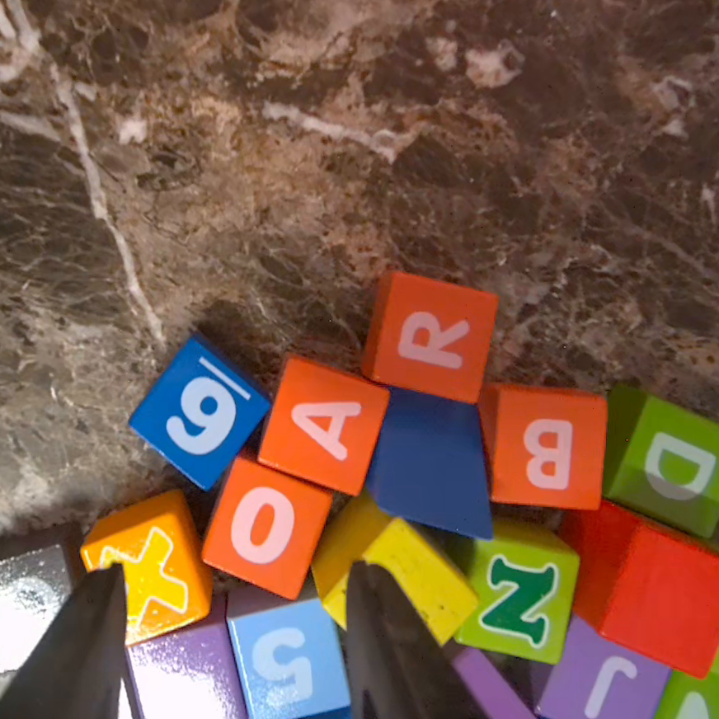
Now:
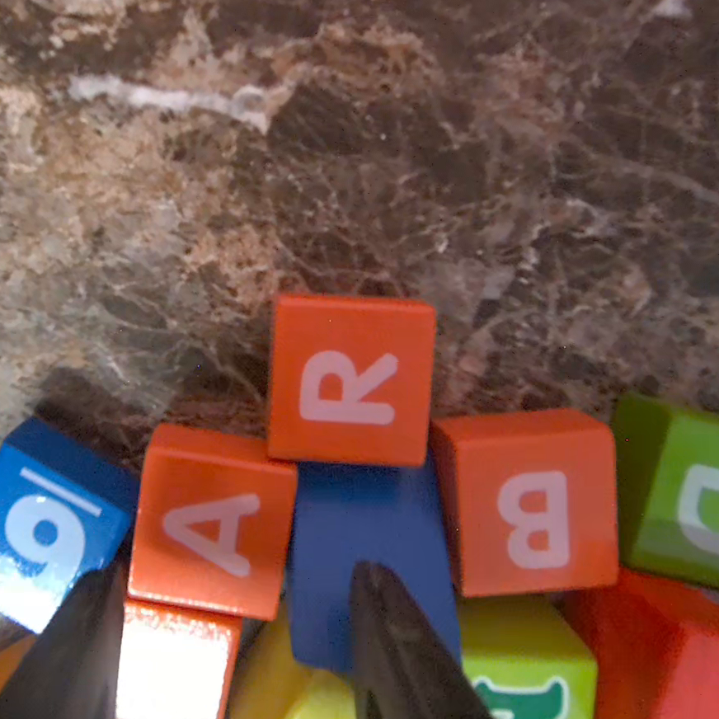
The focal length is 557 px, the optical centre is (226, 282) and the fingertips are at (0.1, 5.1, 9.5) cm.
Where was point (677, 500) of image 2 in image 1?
[645, 455]
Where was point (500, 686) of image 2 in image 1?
[512, 563]
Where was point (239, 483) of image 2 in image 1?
[349, 393]
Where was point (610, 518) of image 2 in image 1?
[598, 460]
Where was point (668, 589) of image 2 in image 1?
[632, 516]
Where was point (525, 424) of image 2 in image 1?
[547, 389]
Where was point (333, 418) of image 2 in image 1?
[420, 358]
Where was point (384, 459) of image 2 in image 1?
[450, 394]
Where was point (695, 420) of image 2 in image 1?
[663, 401]
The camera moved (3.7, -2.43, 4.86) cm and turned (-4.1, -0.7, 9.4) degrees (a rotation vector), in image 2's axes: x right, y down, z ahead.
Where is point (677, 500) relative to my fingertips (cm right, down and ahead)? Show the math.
Match in image 1: (645, 455)
Lens distortion: small
Without the rotation = (645, 455) rotated by (4.1, 0.7, -9.4) degrees = (669, 343)
Shift in y = 343 - 500 = -157 px
Pixels from centre = 343 - 282 = 61 px
Depth = (focal length × move down - pixels from centre × move ahead) / shift = (557 × (-2.43) - 61 × 4.86) / (-157) = (-1353.51 - 296.46) / (-157) = -1649.97 / (-157) = 10.5 cm
Right of the camera ≈ 8.5 cm
Down from the camera ≈ 3.8 cm
From the fingertips = (right, down, depth) - fingertips = (8.5, 3.8, 10.5) - (0.1, 5.1, 9.5) = (8.4, -1.3, 1.0) cm
Between the fingers? no
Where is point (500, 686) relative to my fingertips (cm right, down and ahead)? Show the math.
Match in image 1: (512, 563)
Lens distortion: small
Without the rotation = (512, 563) rotated by (4.1, 0.7, -9.4) degrees = (550, 467)
Shift in y = 467 - 686 = -219 px
Pixels from centre = 467 - 282 = 185 px
Depth = (focal length × move down - pixels from centre × move ahead) / shift = (557 × (-2.43) - 185 × 4.86) / (-219) = (-1353.51 - 899.1) / (-219) = -2252.61 / (-219) = 10.3 cm
Right of the camera ≈ 5.1 cm
Down from the camera ≈ 7.0 cm
From the fingertips = (right, down, depth) - fingertips = (5.1, 7.0, 10.3) - (0.1, 5.1, 9.5) = (5.0, 1.9, 0.8) cm
Between the fingers? no
